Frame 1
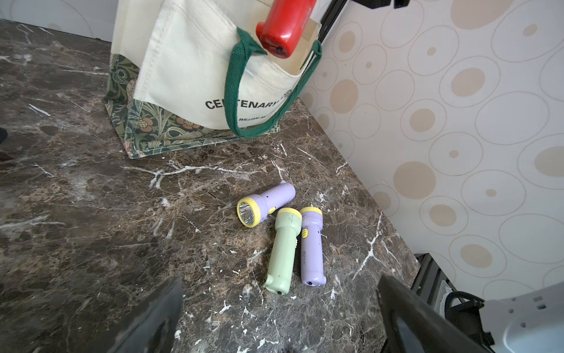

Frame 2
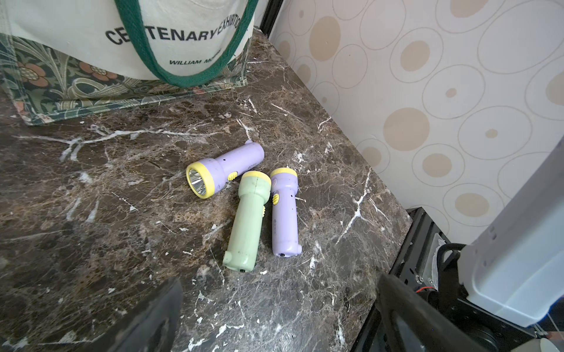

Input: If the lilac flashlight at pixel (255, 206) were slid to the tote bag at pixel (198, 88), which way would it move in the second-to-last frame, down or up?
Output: up
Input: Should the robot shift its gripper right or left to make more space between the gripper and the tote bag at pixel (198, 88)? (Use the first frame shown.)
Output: right
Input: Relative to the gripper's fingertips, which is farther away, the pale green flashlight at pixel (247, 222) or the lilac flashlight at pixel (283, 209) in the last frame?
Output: the lilac flashlight
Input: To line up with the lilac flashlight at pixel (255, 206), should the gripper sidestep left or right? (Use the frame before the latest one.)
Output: left
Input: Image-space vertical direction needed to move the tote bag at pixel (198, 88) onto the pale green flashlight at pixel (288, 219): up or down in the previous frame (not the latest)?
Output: down
